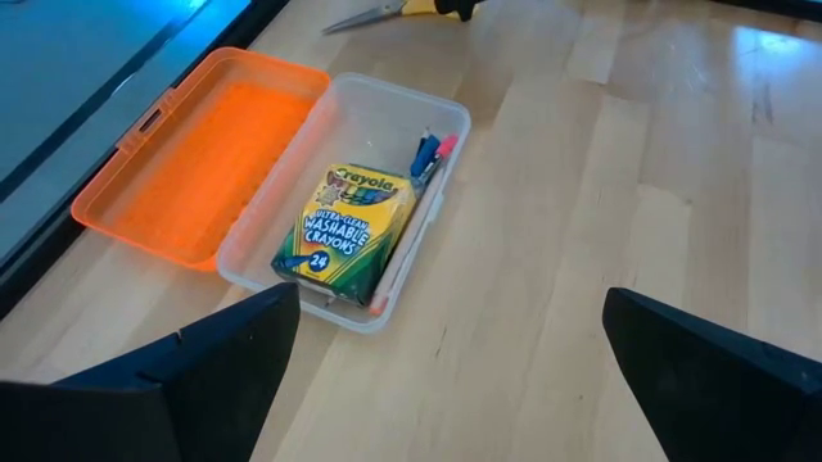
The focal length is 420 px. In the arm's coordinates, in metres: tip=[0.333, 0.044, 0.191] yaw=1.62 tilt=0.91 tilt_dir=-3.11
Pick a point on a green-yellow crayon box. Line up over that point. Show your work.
Green-yellow crayon box: at (341, 239)
Spot straight below the gripper: (426, 421)
Error right in the picture ≈ -0.061 m
Error up in the picture ≈ 0.117 m
Picture right, in the arm's axes = (cos(yaw), sin(yaw)) = (cos(1.62), sin(1.62)) = (-0.049, 0.999)
Picture up, in the arm's axes = (-sin(yaw), cos(yaw)) = (-0.999, -0.049)
Move = error right × picture right + error up × picture up = -0.061 × (-0.049, 0.999) + 0.117 × (-0.999, -0.049) = (-0.114, -0.067) m
Target = tip + move = (0.333, 0.044) + (-0.114, -0.067) = (0.219, -0.023) m
Length of the move = √((-0.114)² + (-0.067)²) = 0.132 m
Lined up before moving (within 0.02 m)? 0.132 ≥ 0.02, so no
